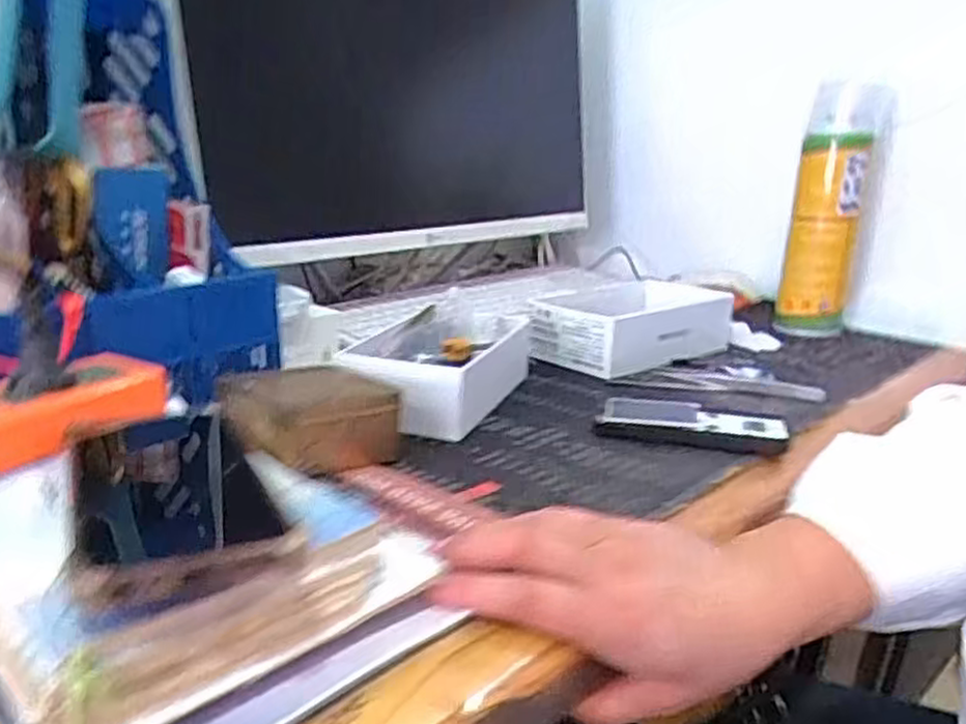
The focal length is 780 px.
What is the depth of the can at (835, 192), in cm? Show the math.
Edges: (859, 80), (807, 337)
Actual size ≈ 27.1 cm
Size in pixels = √((859 − 807)² + (337 − 80)²) = 262 px
Distance = focal length × actual size / size in pixels = 780 × 27.1 / 262 = 80.7 cm
